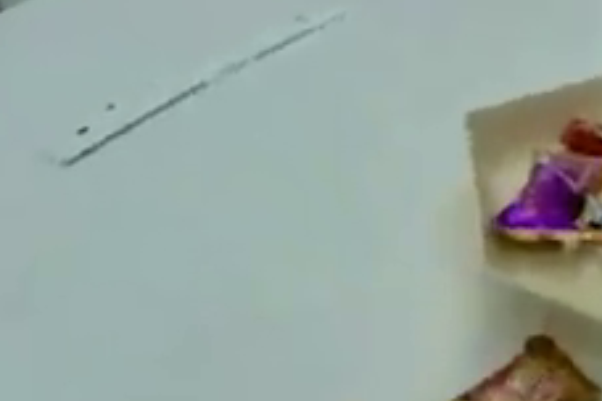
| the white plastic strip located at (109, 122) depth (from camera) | 38cm |
